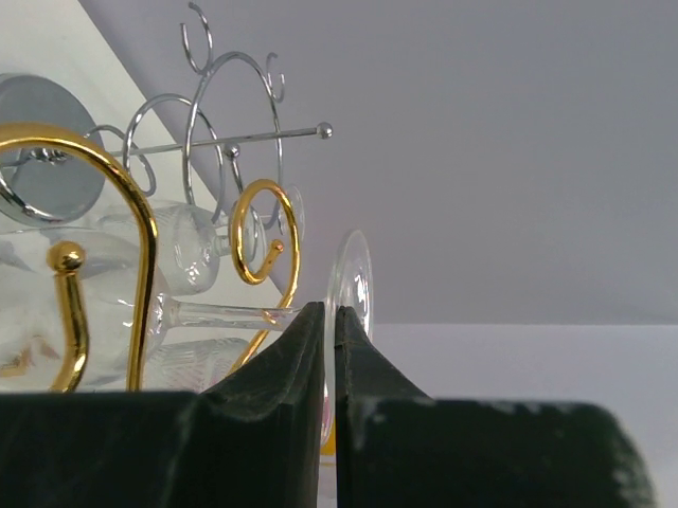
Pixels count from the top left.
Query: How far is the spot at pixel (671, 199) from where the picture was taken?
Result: Depth: 66.8 cm.
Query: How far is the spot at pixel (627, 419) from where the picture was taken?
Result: Depth: 94.5 cm.
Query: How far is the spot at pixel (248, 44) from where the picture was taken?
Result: Depth: 55.5 cm.
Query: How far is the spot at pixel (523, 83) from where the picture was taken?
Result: Depth: 54.1 cm.
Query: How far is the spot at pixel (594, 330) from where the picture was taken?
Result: Depth: 104.7 cm.
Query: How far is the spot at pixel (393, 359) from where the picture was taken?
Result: Depth: 112.3 cm.
